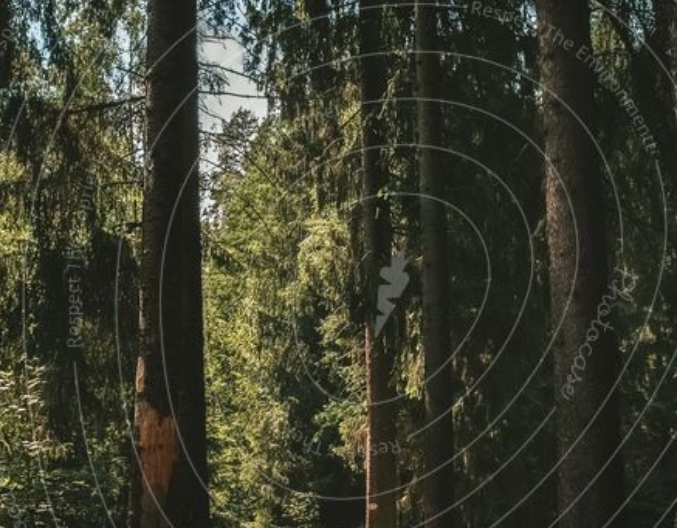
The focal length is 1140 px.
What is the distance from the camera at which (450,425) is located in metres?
15.4

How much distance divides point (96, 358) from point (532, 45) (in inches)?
264

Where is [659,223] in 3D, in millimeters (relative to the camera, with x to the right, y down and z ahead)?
(3876, -489, 13660)

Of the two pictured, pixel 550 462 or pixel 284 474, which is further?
pixel 284 474

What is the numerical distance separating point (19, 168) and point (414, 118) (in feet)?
18.8

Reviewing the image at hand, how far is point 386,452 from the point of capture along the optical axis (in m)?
16.9

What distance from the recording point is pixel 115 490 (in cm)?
1481

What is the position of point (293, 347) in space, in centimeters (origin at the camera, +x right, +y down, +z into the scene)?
(-82, 154, 2096)

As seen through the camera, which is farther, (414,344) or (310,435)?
(310,435)

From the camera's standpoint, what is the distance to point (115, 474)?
14958mm

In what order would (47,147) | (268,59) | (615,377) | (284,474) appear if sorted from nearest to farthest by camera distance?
1. (615,377)
2. (47,147)
3. (268,59)
4. (284,474)

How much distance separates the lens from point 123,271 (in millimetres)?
13675

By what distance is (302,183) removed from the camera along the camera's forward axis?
59.4ft

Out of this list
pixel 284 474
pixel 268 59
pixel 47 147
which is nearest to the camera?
pixel 47 147

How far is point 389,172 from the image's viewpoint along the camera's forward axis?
17.2m

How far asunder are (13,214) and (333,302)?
5.93 metres

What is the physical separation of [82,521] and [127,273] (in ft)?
10.9

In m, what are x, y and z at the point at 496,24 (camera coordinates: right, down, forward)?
(2.05, -3.10, 14.87)

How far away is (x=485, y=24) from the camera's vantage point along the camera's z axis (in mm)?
14941

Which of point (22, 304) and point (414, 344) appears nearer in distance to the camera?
point (22, 304)

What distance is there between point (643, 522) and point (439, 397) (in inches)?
186

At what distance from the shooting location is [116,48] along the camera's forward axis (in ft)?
45.2

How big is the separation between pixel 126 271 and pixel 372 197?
4400 mm
